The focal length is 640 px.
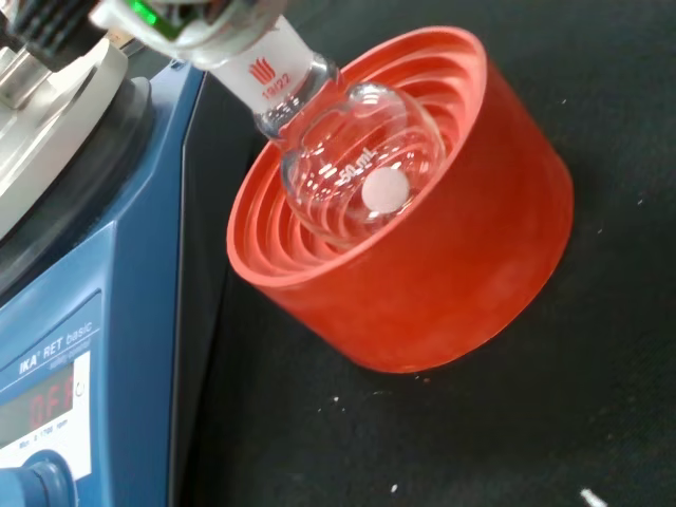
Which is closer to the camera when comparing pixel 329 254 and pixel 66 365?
pixel 329 254

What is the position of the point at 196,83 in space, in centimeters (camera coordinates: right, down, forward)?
(-7.0, -8.3, 31.5)

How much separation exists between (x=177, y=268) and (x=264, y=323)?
39 millimetres

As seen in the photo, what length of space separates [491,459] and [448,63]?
10.9 centimetres

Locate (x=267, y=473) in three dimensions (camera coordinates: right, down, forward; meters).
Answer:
(-0.022, 0.067, 0.198)

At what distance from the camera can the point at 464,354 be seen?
176 millimetres

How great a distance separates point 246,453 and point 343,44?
236 millimetres

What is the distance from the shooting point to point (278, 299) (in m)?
0.18

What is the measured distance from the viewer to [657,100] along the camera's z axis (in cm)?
18.6

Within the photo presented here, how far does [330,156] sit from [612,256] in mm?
77

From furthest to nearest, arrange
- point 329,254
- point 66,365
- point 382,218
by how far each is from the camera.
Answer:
point 66,365
point 329,254
point 382,218

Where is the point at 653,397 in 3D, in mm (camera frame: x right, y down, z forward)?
(66, 30, 137)

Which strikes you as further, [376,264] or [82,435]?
[82,435]

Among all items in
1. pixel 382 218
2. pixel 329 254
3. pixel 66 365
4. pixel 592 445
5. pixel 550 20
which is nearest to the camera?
pixel 592 445

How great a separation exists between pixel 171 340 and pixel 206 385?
0.096ft

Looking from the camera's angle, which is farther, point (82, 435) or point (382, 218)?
point (82, 435)

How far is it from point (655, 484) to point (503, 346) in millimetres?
51

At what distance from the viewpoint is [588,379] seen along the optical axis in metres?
0.15

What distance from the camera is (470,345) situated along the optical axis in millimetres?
174

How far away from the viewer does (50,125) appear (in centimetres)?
25.5

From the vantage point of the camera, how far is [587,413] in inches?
5.68

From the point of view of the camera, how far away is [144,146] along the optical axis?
0.28 m

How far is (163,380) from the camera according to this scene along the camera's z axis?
21.4cm
